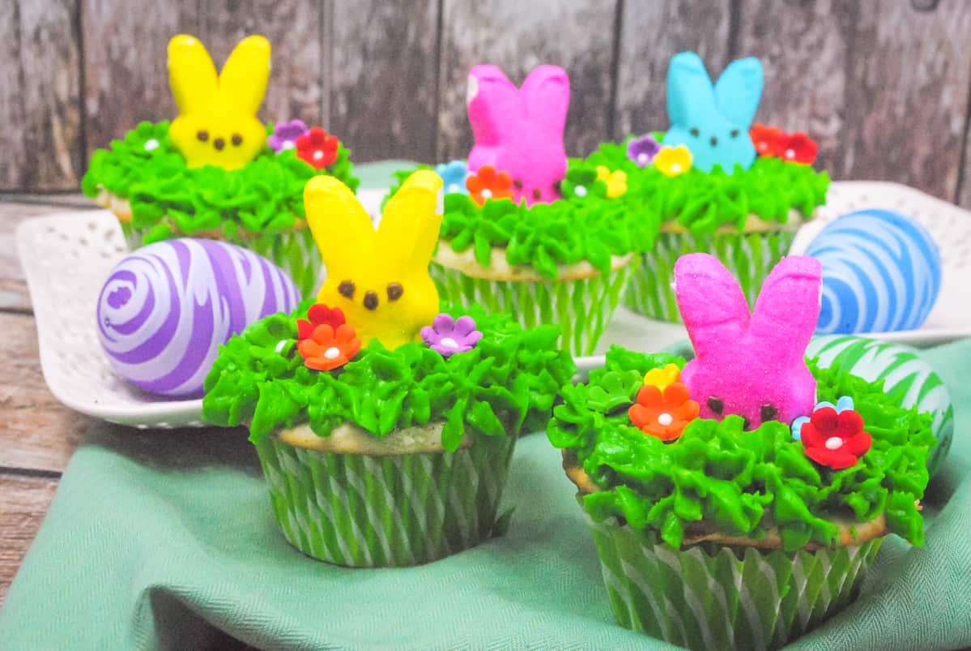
To grasp the cupcake at (384, 392), what opening width is needed? 0.090 m.
The vanilla cupcake top at (745, 429): how wide? 0.081 m.
depth of the green striped cupcake liner at (386, 500) 0.460 m.
Tell me the distance from the viewpoint to the cupcake at (384, 392). 0.450 m.
Ignore everything else; how wide is the pink marshmallow bunny peep at (747, 339)? 0.027 m.
